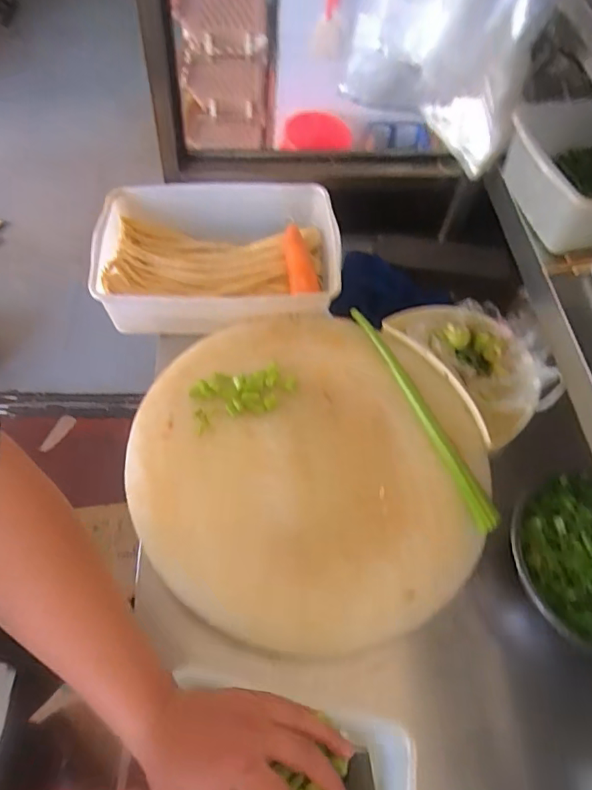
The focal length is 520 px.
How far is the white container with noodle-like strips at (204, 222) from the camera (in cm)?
85.2
